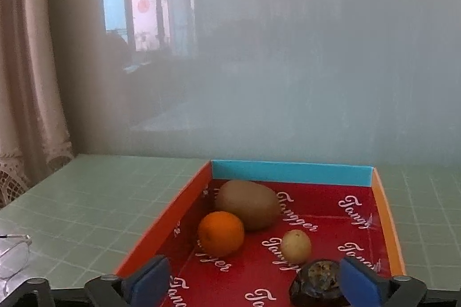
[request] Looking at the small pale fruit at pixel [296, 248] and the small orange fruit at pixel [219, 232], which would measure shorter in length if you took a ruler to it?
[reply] The small pale fruit
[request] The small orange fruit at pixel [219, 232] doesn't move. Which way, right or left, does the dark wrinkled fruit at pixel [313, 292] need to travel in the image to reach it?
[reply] Left
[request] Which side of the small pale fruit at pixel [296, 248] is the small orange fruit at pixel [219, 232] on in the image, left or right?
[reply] Left
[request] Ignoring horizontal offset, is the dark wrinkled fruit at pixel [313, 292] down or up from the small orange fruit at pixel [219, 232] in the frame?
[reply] Down
